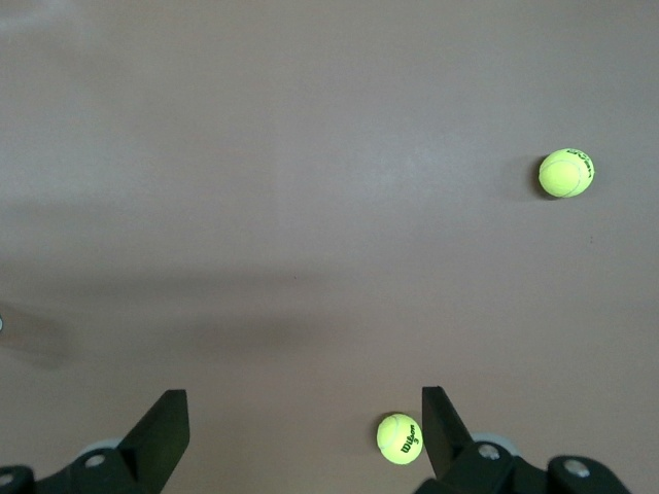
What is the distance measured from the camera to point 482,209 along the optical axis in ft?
1.93

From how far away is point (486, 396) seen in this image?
617mm

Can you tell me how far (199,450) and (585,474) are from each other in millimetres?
669

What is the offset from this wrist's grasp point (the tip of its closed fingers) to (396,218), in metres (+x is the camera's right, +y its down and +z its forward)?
(0.107, -0.104, 0.430)

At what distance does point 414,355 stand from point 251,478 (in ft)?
1.09

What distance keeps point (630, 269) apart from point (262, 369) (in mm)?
579

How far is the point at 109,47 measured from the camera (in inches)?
22.79

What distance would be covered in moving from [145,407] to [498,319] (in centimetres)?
57.2

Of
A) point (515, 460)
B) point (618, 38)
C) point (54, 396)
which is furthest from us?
point (54, 396)

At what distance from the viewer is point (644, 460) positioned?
61.8 cm

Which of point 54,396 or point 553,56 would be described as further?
point 54,396

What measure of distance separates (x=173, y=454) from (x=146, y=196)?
0.54m

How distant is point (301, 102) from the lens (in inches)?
22.81

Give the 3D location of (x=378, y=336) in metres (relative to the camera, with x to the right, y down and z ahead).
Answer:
(0.071, 0.134, 0.612)

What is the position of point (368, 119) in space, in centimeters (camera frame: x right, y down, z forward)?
(5.2, -18.7, 57.9)

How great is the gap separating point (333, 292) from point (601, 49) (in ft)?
1.70

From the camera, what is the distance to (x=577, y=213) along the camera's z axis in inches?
22.99

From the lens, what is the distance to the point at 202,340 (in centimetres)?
62.0

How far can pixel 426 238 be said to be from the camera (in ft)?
1.95

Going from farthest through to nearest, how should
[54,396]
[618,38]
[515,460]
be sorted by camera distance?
[54,396]
[618,38]
[515,460]

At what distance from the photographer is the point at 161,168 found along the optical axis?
595mm

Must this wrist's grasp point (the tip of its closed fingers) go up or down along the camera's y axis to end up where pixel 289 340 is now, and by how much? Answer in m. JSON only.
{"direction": "down", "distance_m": 0.082}

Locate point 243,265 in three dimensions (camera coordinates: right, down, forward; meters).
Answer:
(-0.135, 0.025, 0.606)

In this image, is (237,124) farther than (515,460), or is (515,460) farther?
(237,124)

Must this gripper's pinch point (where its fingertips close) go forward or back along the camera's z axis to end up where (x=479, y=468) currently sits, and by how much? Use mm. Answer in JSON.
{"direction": "back", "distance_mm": 66}

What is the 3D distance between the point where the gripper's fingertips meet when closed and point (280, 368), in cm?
48.0

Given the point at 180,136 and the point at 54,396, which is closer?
the point at 180,136
